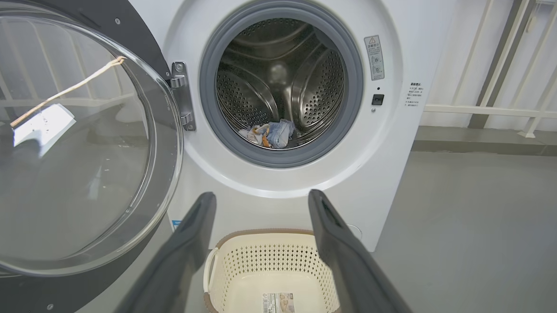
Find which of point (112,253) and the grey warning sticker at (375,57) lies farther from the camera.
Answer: grey warning sticker at (375,57)
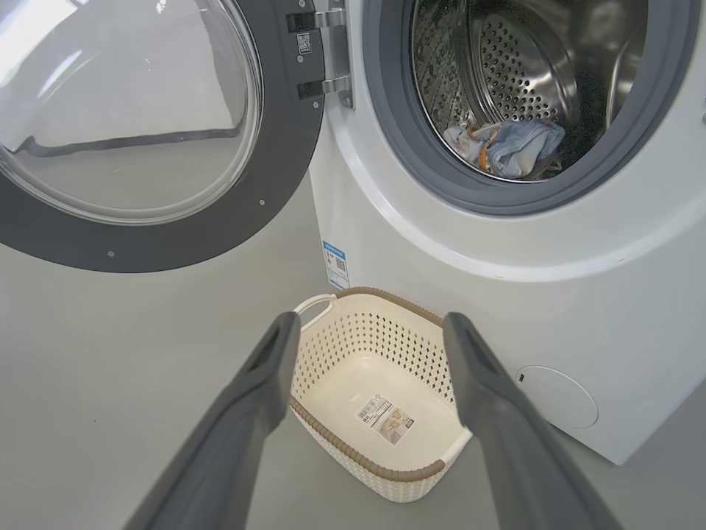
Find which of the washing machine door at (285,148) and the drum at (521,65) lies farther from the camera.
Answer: drum
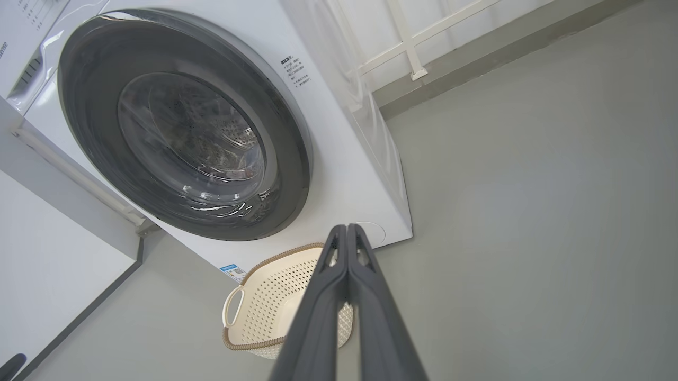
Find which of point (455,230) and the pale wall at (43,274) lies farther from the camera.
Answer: pale wall at (43,274)
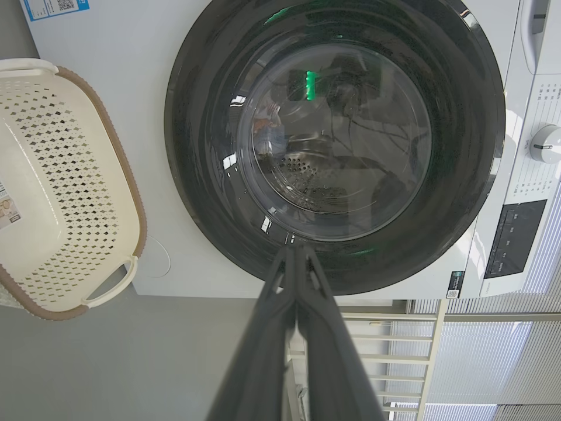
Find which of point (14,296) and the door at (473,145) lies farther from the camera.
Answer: door at (473,145)
